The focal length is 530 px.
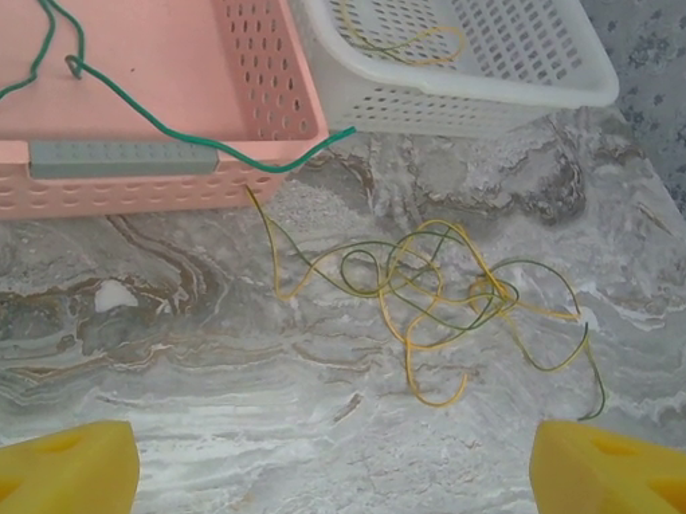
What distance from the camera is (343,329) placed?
0.335 metres

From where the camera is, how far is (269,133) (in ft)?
1.095

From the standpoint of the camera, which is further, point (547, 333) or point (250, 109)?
point (547, 333)

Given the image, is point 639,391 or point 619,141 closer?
point 639,391

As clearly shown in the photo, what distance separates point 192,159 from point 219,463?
0.155 meters

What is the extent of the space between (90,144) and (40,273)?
0.090m

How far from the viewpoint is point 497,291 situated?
1.340ft

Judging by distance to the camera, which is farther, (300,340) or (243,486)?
(300,340)

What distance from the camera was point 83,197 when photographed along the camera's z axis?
0.870ft

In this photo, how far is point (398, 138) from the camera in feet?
1.412

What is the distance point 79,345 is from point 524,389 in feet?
0.960

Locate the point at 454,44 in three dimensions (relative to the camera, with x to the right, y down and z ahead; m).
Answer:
(0.107, -0.205, 0.509)

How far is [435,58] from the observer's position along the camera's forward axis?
49.0cm

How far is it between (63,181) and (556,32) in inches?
15.61

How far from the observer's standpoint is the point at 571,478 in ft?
0.267

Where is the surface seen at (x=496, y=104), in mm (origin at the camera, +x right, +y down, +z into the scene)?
(109, -110, 379)

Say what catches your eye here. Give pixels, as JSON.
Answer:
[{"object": "green cable", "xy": [177, 138]}]

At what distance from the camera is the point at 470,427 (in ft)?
1.140
